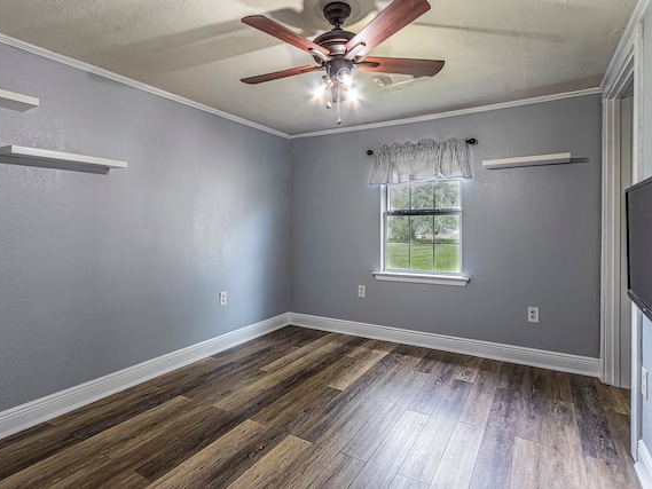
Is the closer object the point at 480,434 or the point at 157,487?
the point at 157,487

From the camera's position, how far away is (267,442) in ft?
6.87

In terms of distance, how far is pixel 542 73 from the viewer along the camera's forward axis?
8.62ft

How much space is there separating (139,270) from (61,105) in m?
1.25

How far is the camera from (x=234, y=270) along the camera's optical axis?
3756 millimetres

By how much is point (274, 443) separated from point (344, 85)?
2.05 m

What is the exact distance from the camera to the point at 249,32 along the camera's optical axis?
6.89 feet

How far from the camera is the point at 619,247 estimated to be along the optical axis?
274cm

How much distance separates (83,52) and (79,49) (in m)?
0.03

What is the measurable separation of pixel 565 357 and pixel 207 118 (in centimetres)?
380

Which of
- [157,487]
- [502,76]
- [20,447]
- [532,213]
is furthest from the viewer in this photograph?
[532,213]

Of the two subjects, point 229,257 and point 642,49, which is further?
point 229,257

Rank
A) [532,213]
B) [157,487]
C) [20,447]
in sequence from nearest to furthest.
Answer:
[157,487] < [20,447] < [532,213]

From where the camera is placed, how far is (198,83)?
284 cm

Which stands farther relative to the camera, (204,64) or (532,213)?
(532,213)

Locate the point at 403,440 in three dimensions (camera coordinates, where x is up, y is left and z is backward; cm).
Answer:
(-114, -45, -211)

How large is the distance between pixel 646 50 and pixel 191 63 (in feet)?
8.53

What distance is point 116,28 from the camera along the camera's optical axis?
2.07m

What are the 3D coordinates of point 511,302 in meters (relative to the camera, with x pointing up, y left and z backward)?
(-0.53, -1.67, -3.26)

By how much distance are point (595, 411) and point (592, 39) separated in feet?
7.66

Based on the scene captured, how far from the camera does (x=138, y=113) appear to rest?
2.89 meters

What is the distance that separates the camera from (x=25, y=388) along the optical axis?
2.29 meters

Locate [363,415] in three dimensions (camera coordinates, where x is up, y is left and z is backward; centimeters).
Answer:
(-112, -25, -239)
